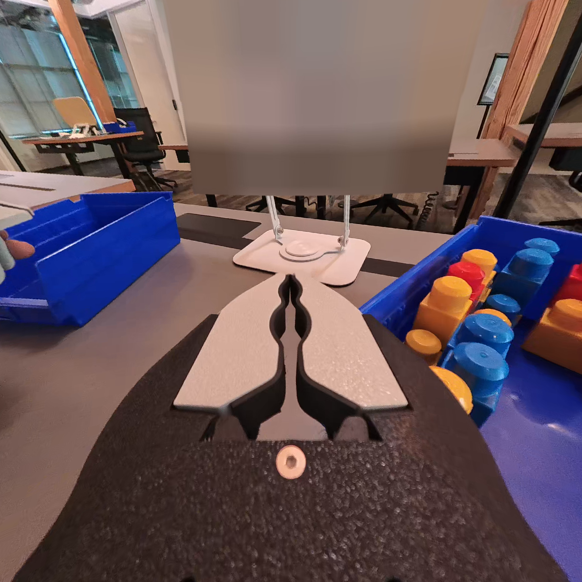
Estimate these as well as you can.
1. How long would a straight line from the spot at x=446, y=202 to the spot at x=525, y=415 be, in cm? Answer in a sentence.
Between the spot at x=446, y=202 and the spot at x=525, y=415, the distance is 295.3 cm.
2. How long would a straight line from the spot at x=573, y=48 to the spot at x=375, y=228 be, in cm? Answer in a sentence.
Between the spot at x=573, y=48 and the spot at x=375, y=228, the distance is 109.6 cm.
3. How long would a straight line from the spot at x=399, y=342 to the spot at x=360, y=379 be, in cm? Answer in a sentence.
Between the spot at x=399, y=342 and the spot at x=360, y=379, the distance is 2.2 cm.
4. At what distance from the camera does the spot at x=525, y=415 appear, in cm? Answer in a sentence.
From the viewpoint of this photo, the spot at x=525, y=415 is 20.4 cm away.
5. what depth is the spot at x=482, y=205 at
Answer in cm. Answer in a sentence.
The distance between the camera and the spot at x=482, y=205 comes out to 216.2 cm.
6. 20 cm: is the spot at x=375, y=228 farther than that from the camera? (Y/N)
Y
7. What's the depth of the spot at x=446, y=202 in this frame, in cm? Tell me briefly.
The depth of the spot at x=446, y=202 is 256.6 cm.
